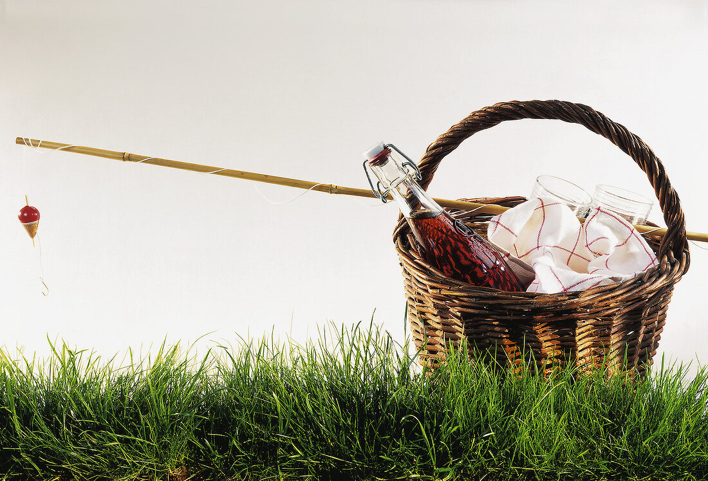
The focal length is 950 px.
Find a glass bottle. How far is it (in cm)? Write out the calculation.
Location: (437, 224)
Opposite edges: (367, 150), (511, 290)
Size in the image = sqrt((511 - 367)^2 + (290 - 150)^2) = 201 px
True size ≈ 24.3 cm
Depth = focal length * true size / size in the image = 950 * 24.3 / 201 = 114.9 cm
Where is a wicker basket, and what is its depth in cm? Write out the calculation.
Location: (544, 315)
Opposite edges: (406, 291), (687, 257)
Size in the image = sqrt((687 - 406)^2 + (291 - 257)^2) = 283 px
True size ≈ 31.6 cm
Depth = focal length * true size / size in the image = 950 * 31.6 / 283 = 106.1 cm
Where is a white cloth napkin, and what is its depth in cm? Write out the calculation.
Location: (568, 246)
Opposite edges: (487, 233), (657, 262)
Size in the image = sqrt((657 - 487)^2 + (262 - 233)^2) = 172 px
True size ≈ 21.5 cm
Depth = focal length * true size / size in the image = 950 * 21.5 / 172 = 118.8 cm
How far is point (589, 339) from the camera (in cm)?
105.4
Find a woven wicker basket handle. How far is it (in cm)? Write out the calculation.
Location: (588, 121)
Opposite edges: (467, 117), (678, 196)
Size in the image = sqrt((678 - 467)^2 + (196 - 117)^2) = 225 px
True size ≈ 26.3 cm
Depth = focal length * true size / size in the image = 950 * 26.3 / 225 = 111.0 cm
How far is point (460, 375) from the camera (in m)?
1.00
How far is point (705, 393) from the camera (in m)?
1.02
